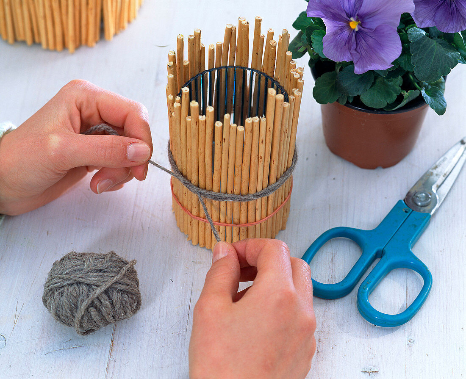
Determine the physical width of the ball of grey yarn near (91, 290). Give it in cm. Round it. 6 cm
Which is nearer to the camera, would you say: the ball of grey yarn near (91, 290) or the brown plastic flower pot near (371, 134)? The ball of grey yarn
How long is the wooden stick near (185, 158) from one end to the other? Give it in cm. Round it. 10 cm
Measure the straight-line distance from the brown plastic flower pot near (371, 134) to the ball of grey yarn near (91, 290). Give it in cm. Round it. 24 cm
